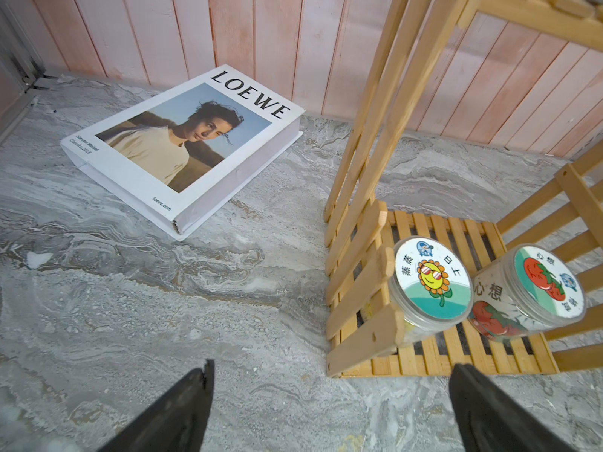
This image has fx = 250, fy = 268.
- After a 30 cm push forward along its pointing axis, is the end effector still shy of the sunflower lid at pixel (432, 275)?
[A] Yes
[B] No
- B
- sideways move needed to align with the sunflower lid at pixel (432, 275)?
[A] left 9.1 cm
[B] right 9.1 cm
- B
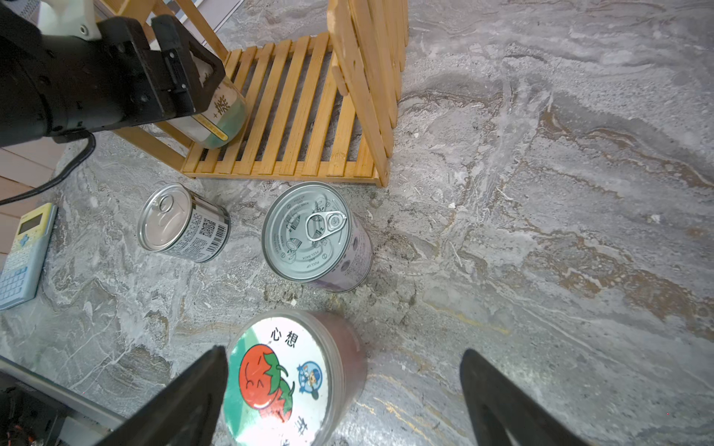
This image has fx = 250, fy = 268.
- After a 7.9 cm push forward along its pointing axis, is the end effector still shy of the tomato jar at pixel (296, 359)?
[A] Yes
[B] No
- B
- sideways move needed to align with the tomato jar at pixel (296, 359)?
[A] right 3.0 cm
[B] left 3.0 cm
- B
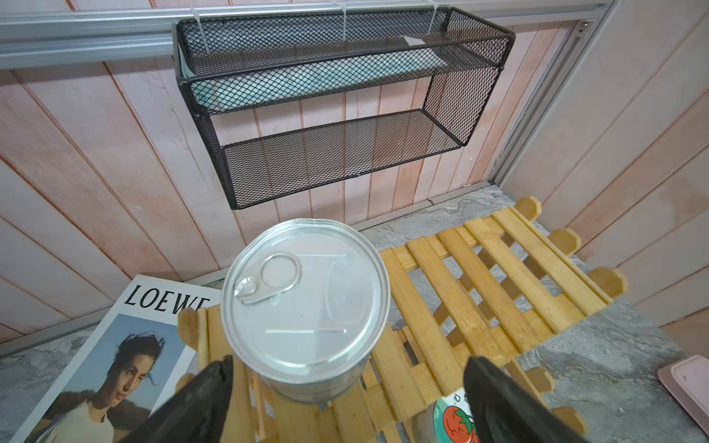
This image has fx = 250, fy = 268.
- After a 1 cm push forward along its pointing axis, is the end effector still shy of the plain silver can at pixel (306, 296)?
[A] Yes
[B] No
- A
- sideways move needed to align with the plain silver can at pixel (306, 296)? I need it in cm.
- Left 1.8 cm
